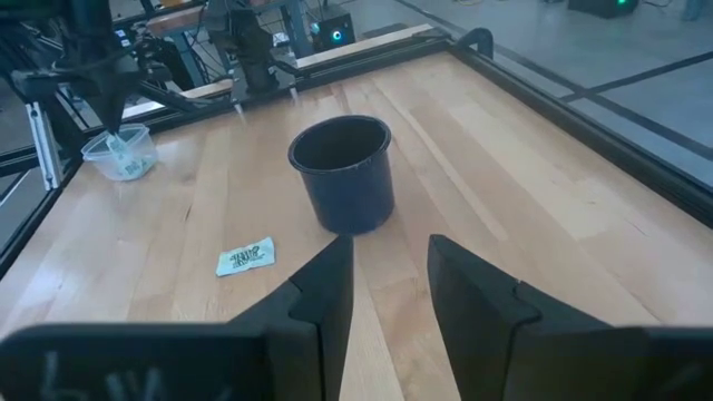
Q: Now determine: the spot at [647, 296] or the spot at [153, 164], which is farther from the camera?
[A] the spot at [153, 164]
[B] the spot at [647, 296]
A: [A] the spot at [153, 164]
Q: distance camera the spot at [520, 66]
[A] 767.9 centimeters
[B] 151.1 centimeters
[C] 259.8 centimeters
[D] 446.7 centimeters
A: [C] 259.8 centimeters
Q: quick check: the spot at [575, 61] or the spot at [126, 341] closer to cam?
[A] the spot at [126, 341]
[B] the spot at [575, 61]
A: [A] the spot at [126, 341]
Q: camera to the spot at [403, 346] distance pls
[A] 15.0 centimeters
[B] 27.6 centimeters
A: [B] 27.6 centimeters
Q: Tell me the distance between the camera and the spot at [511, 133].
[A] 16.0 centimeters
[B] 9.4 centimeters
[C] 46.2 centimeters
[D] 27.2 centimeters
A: [C] 46.2 centimeters
